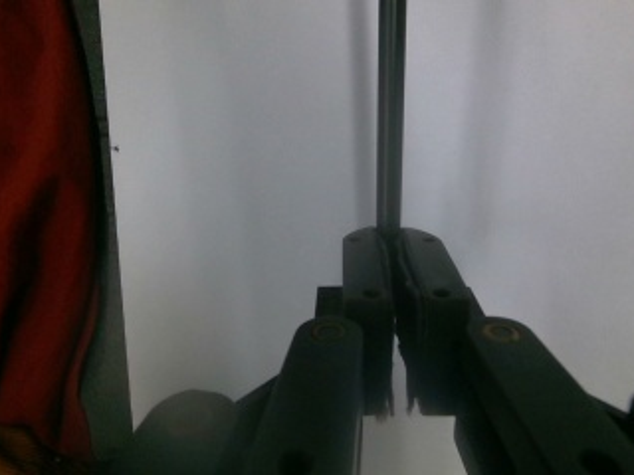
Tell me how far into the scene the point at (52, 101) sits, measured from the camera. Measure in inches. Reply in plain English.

Seen from the camera, the point at (52, 101) lies at a depth of 8.3 in.

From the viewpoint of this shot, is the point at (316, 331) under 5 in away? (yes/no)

yes

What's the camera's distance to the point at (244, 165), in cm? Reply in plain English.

Looking through the camera, the point at (244, 165) is about 14.8 cm away.

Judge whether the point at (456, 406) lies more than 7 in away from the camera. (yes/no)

no

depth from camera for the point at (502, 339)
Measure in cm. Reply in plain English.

The distance between the lens and the point at (502, 339) is 6.4 cm.

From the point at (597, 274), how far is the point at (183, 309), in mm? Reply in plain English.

The distance of the point at (597, 274) from the point at (183, 309) is about 140 mm.

